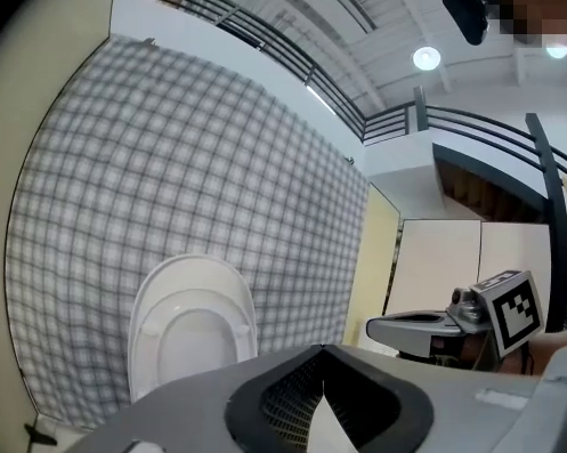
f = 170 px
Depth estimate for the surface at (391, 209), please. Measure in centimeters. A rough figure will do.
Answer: That's 152 cm.
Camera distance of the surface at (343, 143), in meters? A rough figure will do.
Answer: It's 2.19 m away.
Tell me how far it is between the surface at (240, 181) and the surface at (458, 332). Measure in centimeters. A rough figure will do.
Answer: It's about 77 cm.
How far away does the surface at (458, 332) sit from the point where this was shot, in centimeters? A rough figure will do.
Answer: Estimated at 9 cm.
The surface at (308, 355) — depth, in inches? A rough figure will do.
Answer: 3 in.
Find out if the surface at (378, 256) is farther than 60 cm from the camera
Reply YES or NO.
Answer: YES
